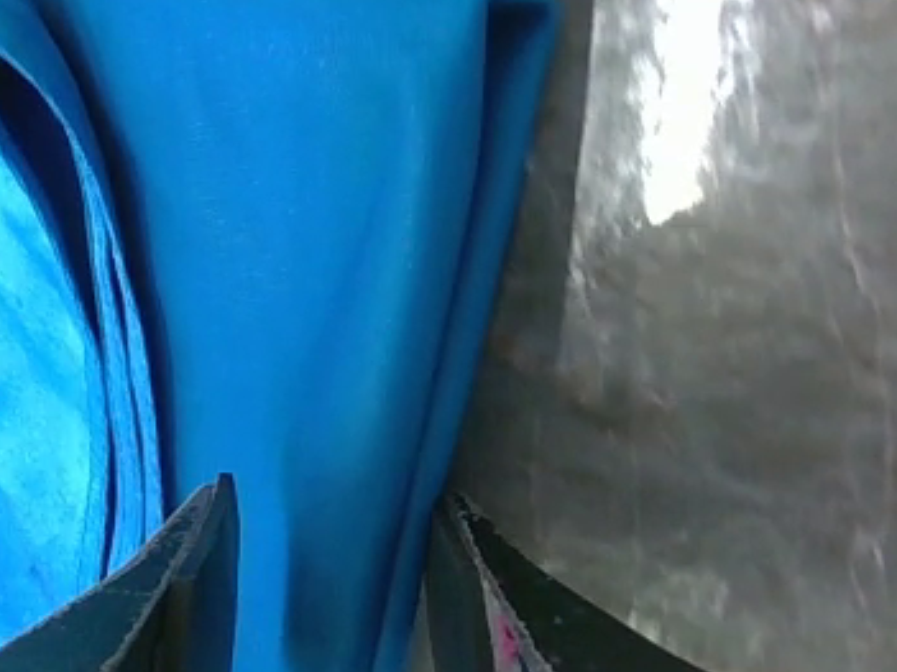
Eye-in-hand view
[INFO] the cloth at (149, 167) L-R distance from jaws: 1.1 in to the left.
